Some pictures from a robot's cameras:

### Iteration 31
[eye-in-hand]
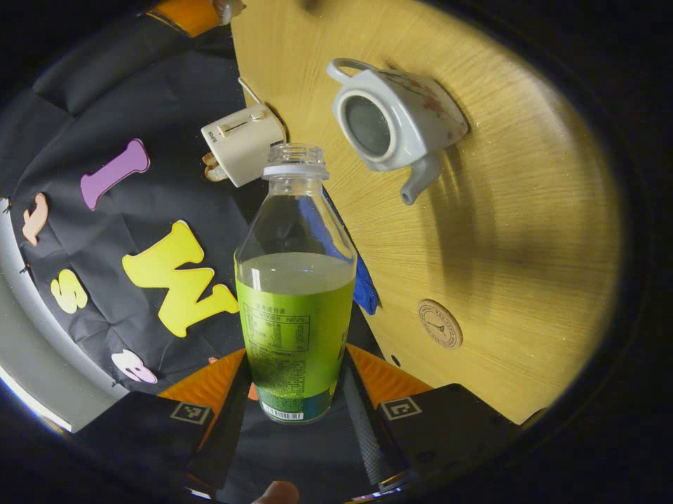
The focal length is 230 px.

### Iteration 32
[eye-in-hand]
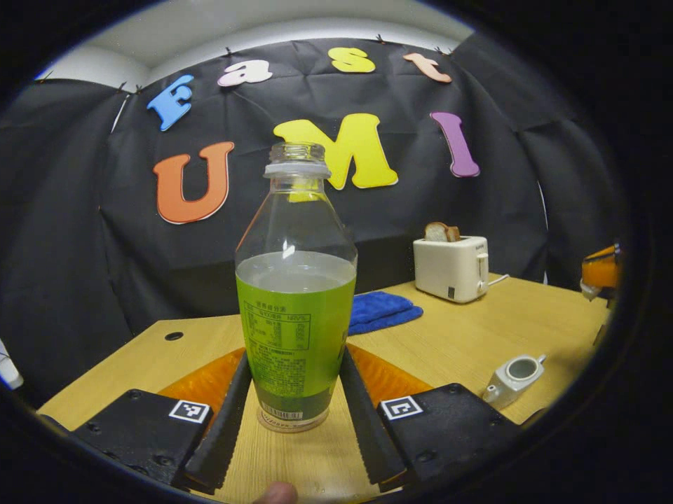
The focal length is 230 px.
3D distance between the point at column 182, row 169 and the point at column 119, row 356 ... 26 in.
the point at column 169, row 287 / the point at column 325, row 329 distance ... 27 in.
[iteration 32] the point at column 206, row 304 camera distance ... 23 in.
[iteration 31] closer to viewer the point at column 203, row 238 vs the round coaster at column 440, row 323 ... The round coaster at column 440, row 323.
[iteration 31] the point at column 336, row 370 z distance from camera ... 5 in.
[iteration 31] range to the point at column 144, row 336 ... 21 in.
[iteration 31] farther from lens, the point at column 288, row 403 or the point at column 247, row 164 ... The point at column 247, row 164.
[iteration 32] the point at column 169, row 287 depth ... 21 in.
